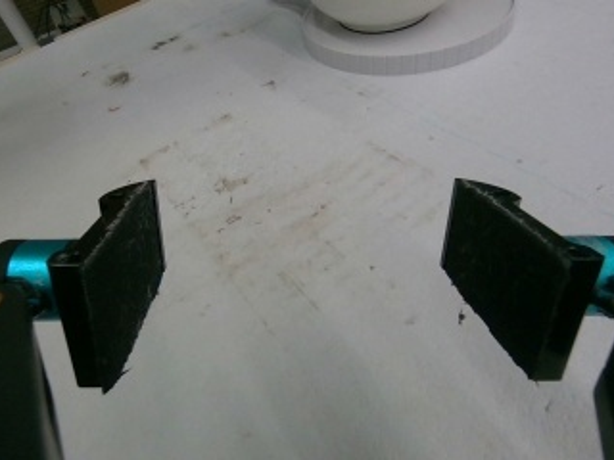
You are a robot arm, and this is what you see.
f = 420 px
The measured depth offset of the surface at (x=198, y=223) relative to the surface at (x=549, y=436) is 0.092 metres.
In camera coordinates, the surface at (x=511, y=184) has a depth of 0.221 metres.
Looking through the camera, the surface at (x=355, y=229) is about 0.217 metres away.
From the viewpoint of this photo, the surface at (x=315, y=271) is 0.202 metres away.
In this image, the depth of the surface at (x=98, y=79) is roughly 0.386 metres.
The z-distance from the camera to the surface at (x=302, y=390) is 0.165 metres.
